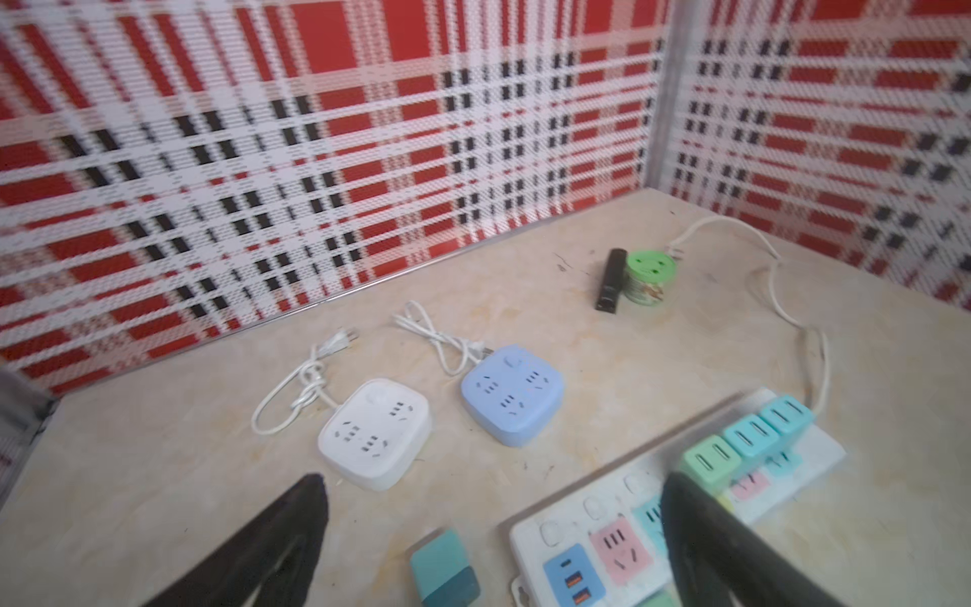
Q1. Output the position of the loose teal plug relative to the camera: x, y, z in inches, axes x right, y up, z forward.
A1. (-1.5, -7.7, 10.4)

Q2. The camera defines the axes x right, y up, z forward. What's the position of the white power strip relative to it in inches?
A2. (1.2, -7.2, 10.5)

